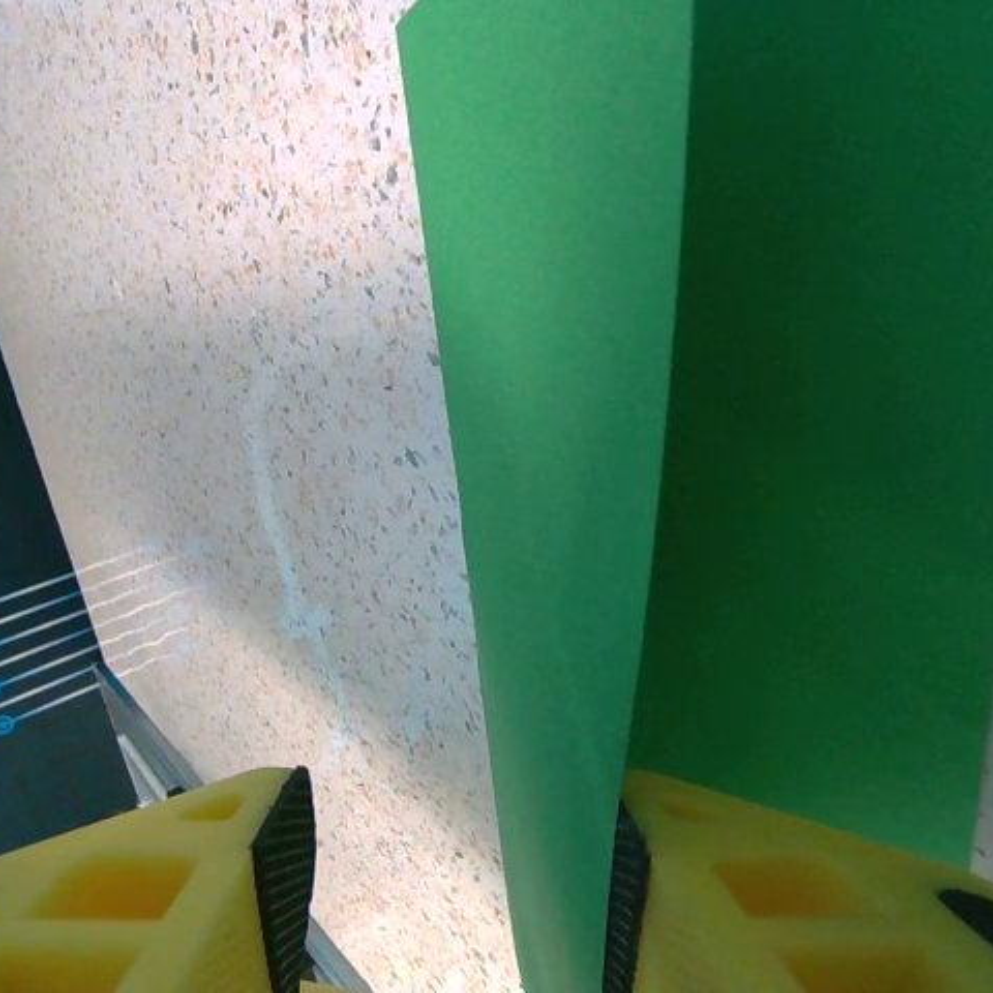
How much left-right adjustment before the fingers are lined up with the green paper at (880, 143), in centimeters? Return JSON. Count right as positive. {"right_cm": 4.2}
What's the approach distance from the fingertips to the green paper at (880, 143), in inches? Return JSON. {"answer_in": 0.7}
